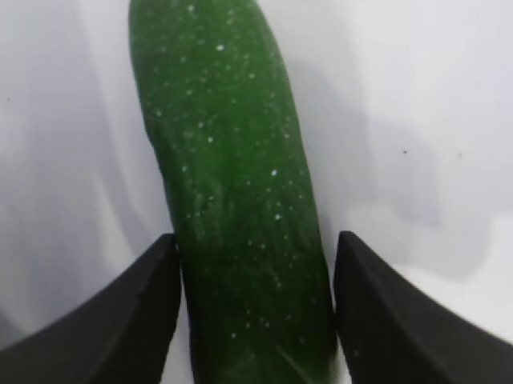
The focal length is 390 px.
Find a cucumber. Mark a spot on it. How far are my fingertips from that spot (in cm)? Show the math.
Where the fingertips would meet: pixel (254, 259), depth ≈ 12.1 cm
Cucumber: pixel (241, 208), depth ≈ 9.6 cm
Ahead = object depth - fingertip depth = 9.6 - 12.1 = -2.5 cm
Right of the fingertips ≈ -0.3 cm
Down from the fingertips ≈ -1.8 cm
Total distance = √(ahead² + right² + down²) = √((-2.5)² + (-0.3)² + (-1.8)²) = 3.1 cm
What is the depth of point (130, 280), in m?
0.089
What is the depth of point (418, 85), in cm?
12.0
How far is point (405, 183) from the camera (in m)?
0.122
